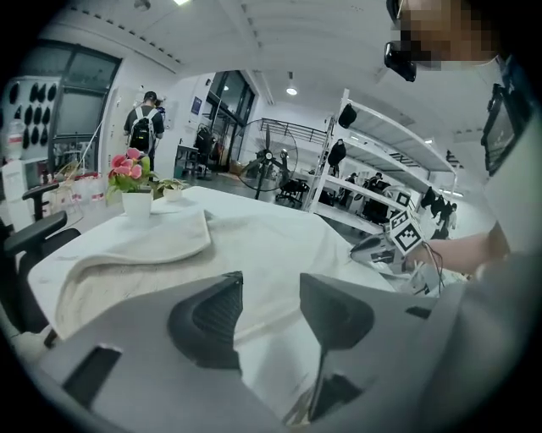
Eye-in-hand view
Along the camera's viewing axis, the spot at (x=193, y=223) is 286 millimeters out.
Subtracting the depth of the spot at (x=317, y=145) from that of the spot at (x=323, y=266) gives -6005 millimeters.
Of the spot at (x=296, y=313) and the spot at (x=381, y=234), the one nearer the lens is the spot at (x=296, y=313).
